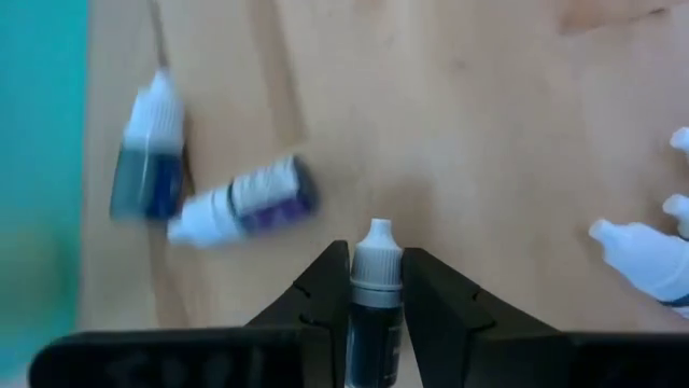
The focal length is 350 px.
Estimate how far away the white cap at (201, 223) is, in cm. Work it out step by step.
Actual span ≈ 1.6 cm
Edge pixels: (193, 197), (209, 246)
Span in pixels = √((209 − 193)² + (246 − 197)²) = 52 px
Depth = focal length × actual span ÷ span in pixels = 350 × 1.6 ÷ 52 = 10.8 cm
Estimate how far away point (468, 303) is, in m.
0.07
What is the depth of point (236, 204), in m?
0.10
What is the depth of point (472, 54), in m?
0.11
